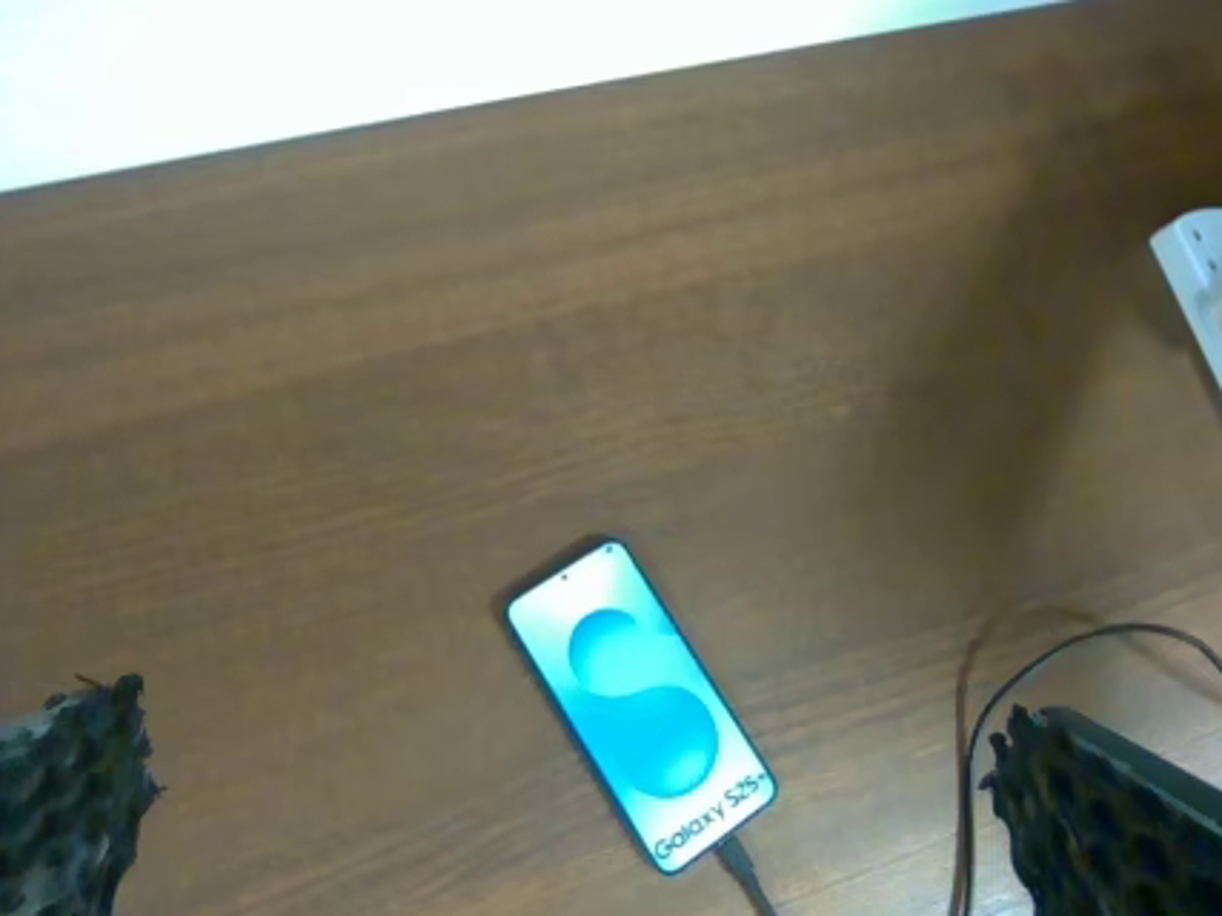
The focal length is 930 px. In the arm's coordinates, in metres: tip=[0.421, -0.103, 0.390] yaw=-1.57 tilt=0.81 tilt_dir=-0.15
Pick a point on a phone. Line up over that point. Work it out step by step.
Phone: pixel (688, 780)
Where the gripper would land: (469, 746)
Offset right in the image ~ 0.111 m
Offset up in the image ~ -0.015 m
Image right, in the arm's axes = (cos(yaw), sin(yaw)) = (cos(-1.57), sin(-1.57)) = (0.001, -1.000)
Image up, in the arm's axes = (-sin(yaw), cos(yaw)) = (1.000, 0.001)
Move = offset right * image right + offset up * image up = 0.111 * (0.001, -1.000) + (-0.015) * (1.000, 0.001) = (-0.015, -0.111) m
Goal = tip + move = (0.421, -0.103) + (-0.015, -0.111) = (0.406, -0.214) m
Length of the move = sqrt((-0.015)**2 + (-0.111)**2) = 0.112 m
Lined up already (within 0.02 m)? 0.112 >= 0.02, so no
